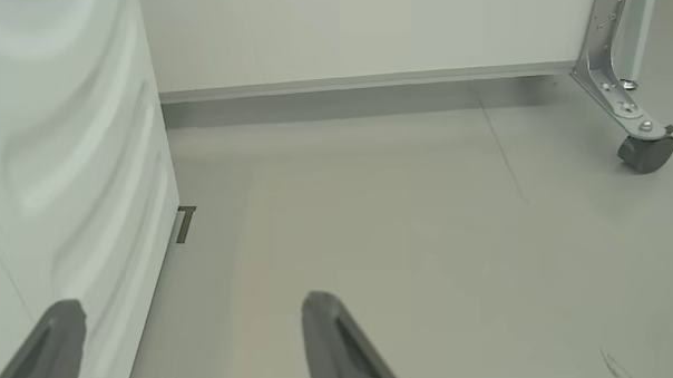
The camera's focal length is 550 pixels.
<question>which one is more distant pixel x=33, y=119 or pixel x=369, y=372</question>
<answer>Pixel x=33, y=119, I'd say.</answer>
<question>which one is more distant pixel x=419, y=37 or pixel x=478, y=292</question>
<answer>Pixel x=419, y=37, I'd say.</answer>
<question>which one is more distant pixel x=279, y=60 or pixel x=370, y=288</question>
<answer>Pixel x=279, y=60, I'd say.</answer>
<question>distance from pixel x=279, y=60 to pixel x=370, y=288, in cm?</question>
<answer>About 40.4 cm, straight-line.</answer>
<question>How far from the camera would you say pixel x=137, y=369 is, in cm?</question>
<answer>54.9 cm or so.</answer>
